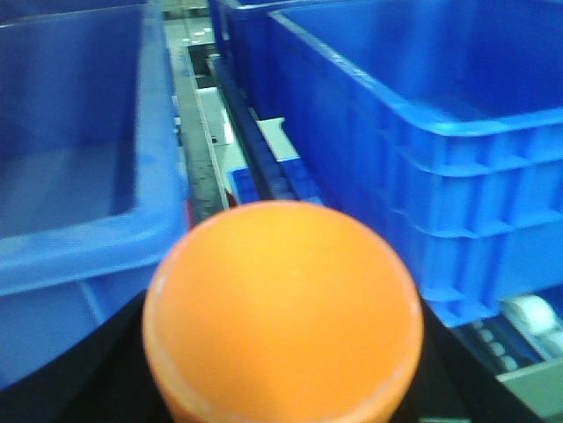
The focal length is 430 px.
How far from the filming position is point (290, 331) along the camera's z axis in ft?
0.250

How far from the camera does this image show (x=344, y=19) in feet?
1.956

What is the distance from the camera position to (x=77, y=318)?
19.4 centimetres

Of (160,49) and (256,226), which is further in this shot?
(160,49)

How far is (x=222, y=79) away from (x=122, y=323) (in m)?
0.774

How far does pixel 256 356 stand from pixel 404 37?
2.127 feet

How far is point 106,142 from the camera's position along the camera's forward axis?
0.613m

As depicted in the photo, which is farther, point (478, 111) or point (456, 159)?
point (478, 111)

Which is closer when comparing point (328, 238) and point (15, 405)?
point (15, 405)

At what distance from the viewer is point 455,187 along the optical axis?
268 millimetres

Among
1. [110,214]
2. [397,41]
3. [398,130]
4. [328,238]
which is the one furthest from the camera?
[397,41]

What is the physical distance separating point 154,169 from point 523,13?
55.0 cm

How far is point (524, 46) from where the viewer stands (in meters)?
0.559

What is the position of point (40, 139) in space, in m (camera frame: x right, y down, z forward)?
(-0.310, -0.069, 0.600)

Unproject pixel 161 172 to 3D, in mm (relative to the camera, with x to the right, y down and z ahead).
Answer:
(-51, -9, 210)

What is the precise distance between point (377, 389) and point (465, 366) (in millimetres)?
24

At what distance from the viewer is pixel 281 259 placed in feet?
0.285

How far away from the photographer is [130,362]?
0.091 meters

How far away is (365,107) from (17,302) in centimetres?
25.8

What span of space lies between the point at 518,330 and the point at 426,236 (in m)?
0.124

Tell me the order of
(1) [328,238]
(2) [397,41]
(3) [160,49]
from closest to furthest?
(1) [328,238], (3) [160,49], (2) [397,41]

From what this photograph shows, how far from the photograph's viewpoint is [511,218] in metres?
0.284

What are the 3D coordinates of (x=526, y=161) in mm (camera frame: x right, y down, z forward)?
(151, -17, 258)
